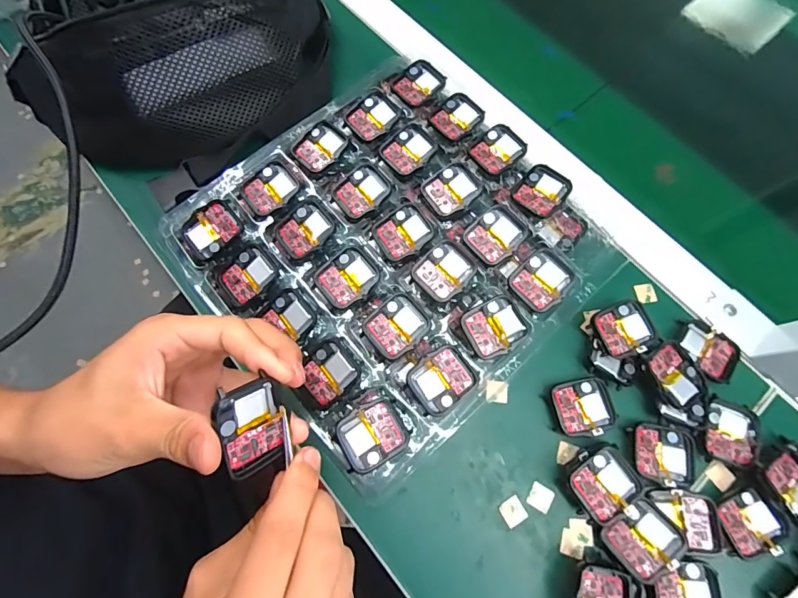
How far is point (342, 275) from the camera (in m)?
0.306
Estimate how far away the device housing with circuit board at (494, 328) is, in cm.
29.8
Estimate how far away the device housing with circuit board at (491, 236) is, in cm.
32.3
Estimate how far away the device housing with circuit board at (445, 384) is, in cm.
28.7
